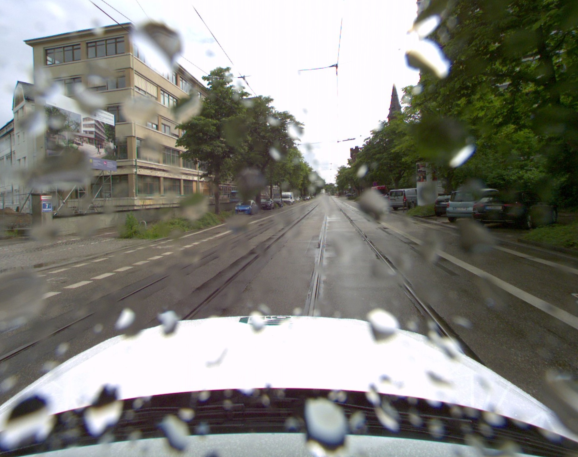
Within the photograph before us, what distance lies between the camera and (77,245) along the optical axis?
11.7m

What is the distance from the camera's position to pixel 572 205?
18635 millimetres

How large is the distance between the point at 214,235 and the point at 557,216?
53.9 feet

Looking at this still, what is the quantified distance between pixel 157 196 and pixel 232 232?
28072mm

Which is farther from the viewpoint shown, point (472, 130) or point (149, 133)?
point (149, 133)

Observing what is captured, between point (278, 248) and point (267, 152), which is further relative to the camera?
point (267, 152)

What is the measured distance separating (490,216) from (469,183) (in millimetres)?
18243

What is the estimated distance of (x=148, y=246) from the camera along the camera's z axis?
1159 cm

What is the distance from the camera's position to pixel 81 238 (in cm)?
1347

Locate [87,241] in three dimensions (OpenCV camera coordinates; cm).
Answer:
(-849, 55, 1260)

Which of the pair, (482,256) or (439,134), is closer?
(482,256)

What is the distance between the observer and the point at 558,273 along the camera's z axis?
6305 mm

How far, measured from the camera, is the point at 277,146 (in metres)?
32.8

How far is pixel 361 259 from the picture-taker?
7.68m

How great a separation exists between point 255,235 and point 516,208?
31.7 ft

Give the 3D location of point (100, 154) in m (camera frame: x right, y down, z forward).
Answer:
(-10.92, -4.18, 16.99)

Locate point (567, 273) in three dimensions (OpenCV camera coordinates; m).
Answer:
(4.89, 0.76, 6.23)

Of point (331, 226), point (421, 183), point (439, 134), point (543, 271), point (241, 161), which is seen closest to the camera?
point (543, 271)

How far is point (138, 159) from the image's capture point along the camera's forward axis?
34479 millimetres

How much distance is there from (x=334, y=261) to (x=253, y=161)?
2554 centimetres

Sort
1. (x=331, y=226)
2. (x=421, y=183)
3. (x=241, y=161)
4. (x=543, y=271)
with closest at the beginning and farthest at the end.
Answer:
(x=543, y=271) < (x=331, y=226) < (x=421, y=183) < (x=241, y=161)

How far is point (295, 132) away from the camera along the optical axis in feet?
114

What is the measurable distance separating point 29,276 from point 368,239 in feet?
31.8
